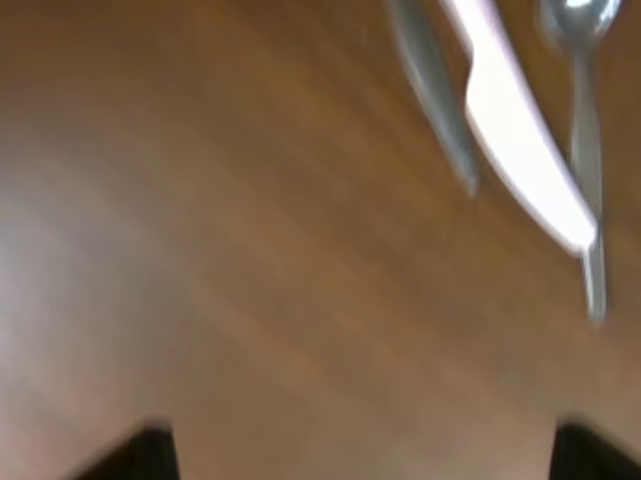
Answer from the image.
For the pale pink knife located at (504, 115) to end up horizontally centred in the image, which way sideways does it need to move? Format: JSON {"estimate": "left"}
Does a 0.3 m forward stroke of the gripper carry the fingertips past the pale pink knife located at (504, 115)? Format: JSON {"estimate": true}
